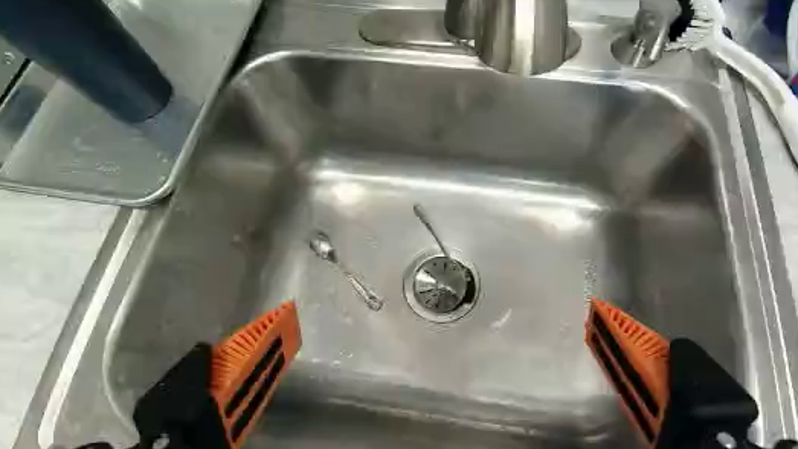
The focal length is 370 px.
Q: which is deeper the faucet at (505, 0) or the drain at (441, 286)
A: The drain.
Q: Looking at the drain at (441, 286), how wide is it (inches)?
A: ~4.4 inches.
Q: Camera distance of the spoon at (322, 248) (inches)?
A: ~21.7 inches.
Q: how far away is the white brush at (705, 34) from the camera in this shot
Give it in inches.
A: ~15.5 inches.
